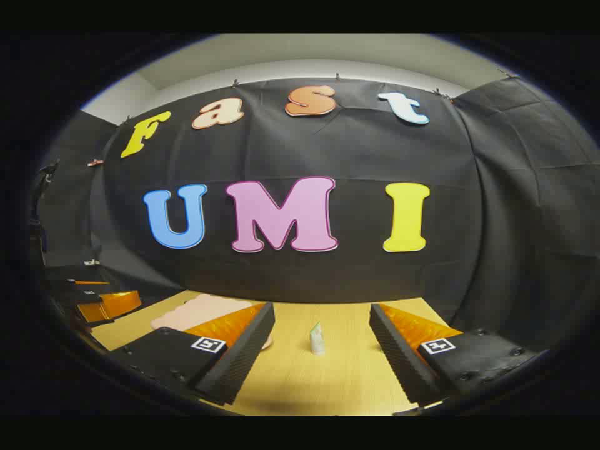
point 434,153 z distance from camera: 51 cm
point 271,149 distance from lens: 58 cm
point 206,147 distance to camera: 61 cm
